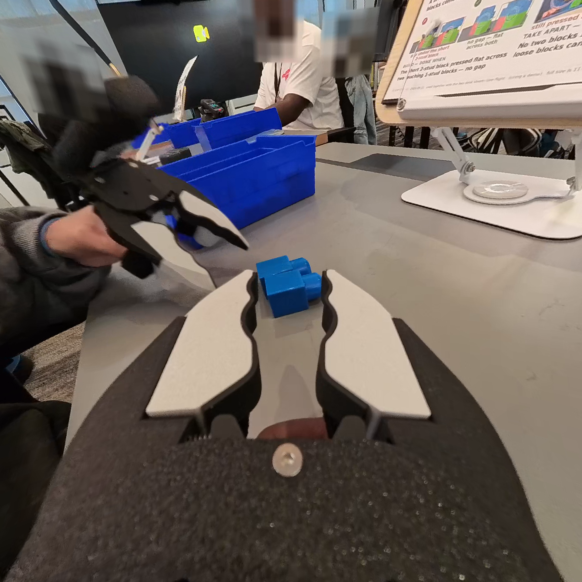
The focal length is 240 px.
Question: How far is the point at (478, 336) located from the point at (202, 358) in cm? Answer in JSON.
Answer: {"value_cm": 21.5}

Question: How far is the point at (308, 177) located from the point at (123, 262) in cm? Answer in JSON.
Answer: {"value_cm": 35.5}

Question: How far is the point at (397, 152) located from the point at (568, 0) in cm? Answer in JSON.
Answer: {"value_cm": 43.0}

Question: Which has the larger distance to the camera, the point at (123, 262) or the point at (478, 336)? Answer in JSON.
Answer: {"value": "point at (123, 262)"}

